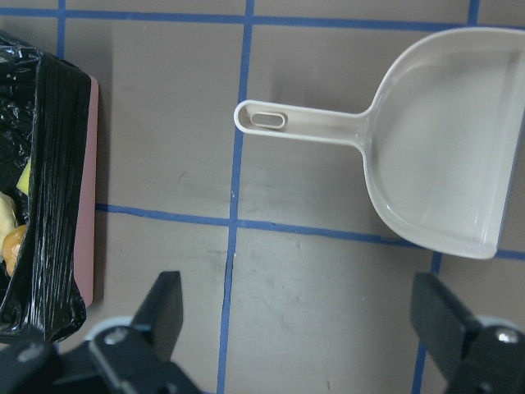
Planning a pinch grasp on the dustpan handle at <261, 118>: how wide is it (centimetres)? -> 3.6 centimetres
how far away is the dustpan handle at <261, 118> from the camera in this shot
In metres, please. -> 0.438 metres
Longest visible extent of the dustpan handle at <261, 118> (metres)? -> 0.151 metres
